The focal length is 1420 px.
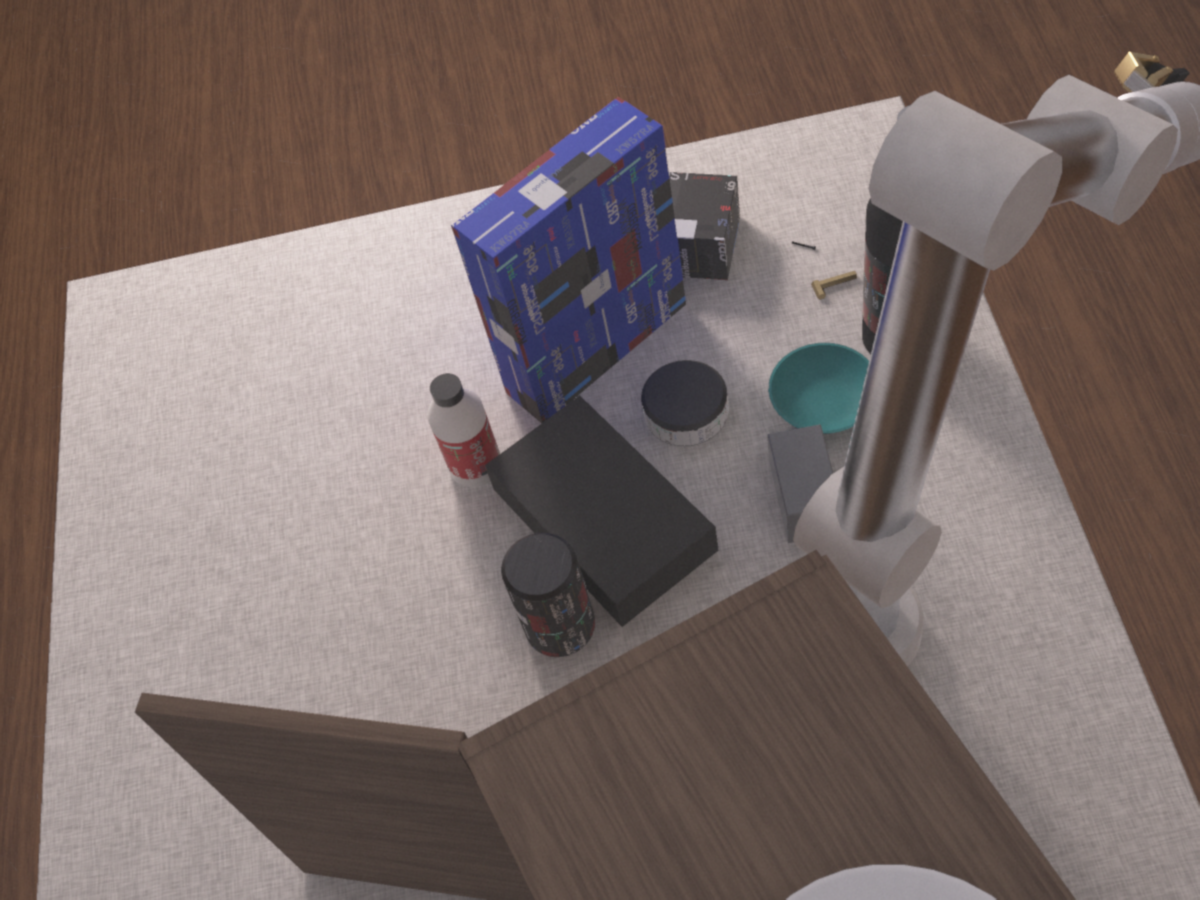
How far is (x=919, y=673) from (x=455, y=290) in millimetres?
649

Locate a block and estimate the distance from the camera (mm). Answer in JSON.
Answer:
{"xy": [797, 470], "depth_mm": 1309}

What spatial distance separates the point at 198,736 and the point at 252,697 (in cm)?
38.5

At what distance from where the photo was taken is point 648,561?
1.285m

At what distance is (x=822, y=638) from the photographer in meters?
0.882

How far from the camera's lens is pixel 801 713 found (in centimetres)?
85.7

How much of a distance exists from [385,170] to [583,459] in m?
1.717

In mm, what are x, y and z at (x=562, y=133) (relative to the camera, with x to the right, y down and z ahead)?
(-76, -645, 2903)

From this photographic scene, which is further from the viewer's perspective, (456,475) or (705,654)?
(456,475)

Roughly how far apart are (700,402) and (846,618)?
52.4cm

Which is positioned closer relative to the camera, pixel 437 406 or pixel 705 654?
pixel 705 654

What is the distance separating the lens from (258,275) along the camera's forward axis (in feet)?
5.254

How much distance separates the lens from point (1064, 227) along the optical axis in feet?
8.535

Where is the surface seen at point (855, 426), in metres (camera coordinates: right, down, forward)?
(0.186, -0.017, 1.034)

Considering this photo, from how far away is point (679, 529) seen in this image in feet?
4.260

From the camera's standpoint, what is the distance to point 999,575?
1283mm

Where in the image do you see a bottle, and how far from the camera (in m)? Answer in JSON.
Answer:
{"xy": [461, 430], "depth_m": 1.330}

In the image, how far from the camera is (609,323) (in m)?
1.413
